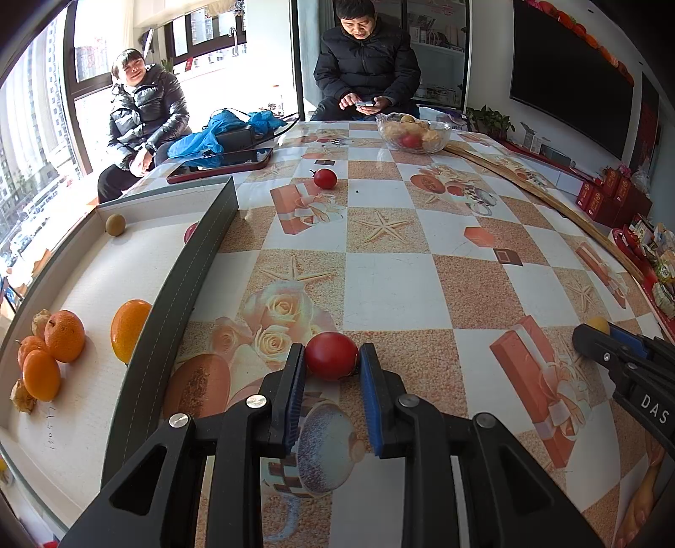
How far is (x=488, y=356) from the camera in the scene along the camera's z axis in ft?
0.406

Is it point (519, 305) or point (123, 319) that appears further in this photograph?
point (519, 305)

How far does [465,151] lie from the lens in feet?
1.183

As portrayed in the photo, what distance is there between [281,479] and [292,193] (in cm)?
24.1

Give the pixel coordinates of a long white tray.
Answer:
[84,295]

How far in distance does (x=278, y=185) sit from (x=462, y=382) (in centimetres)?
25.5

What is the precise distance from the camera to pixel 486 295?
154 mm

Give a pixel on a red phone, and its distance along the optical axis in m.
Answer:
(219, 165), 0.321 m

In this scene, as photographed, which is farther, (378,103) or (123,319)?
(378,103)

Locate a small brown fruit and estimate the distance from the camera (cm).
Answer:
(114, 224), 20.7 cm

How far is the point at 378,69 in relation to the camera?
0.886 m

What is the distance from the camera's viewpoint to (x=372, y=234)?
0.201 m

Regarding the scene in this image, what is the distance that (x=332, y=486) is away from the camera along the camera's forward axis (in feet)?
0.279

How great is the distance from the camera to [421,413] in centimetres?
6.7

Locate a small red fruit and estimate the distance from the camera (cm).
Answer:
(331, 355), 10.9 cm

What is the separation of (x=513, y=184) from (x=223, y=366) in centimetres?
41.6

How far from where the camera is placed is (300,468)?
0.091 m

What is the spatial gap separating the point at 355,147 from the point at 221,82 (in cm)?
148.5

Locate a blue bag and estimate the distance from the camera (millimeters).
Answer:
[222,127], 355 millimeters

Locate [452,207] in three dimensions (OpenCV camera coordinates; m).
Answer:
(0.122, -0.081, 0.233)

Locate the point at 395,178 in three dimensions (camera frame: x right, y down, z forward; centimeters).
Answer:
(7.4, -12.6, 27.5)
